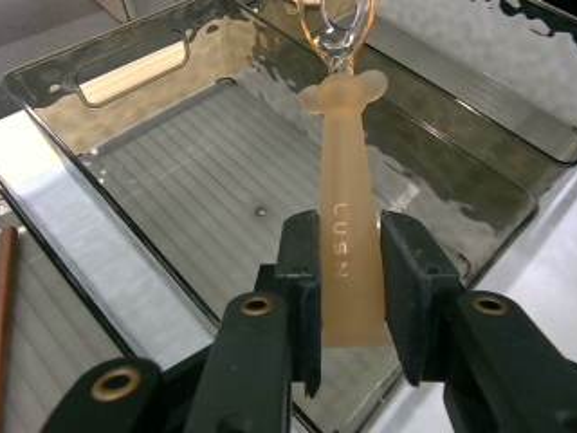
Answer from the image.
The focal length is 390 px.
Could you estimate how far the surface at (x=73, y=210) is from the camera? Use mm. 270
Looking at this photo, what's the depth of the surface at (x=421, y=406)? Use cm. 20.5
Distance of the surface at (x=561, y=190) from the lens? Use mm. 286
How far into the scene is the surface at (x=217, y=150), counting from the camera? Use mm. 301
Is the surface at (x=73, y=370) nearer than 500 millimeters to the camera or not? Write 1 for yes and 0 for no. 1
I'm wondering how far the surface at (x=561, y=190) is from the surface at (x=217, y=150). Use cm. 26.6
